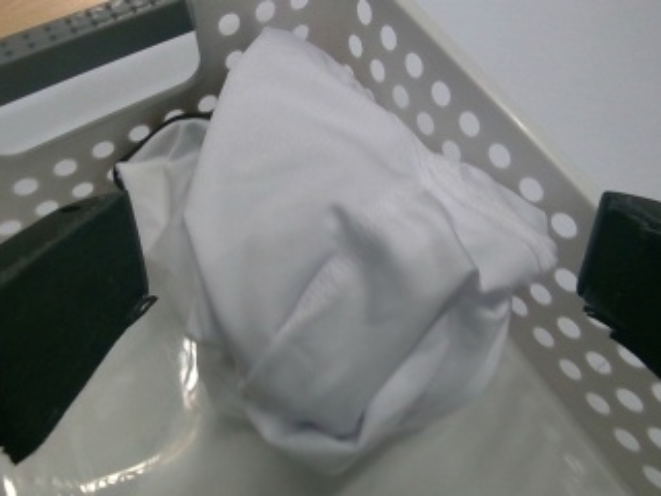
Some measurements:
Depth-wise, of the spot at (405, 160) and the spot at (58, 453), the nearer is the spot at (405, 160).
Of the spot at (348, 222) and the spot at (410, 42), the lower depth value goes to the spot at (348, 222).
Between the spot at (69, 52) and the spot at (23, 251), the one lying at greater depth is the spot at (69, 52).
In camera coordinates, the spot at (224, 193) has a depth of 121 millimetres.
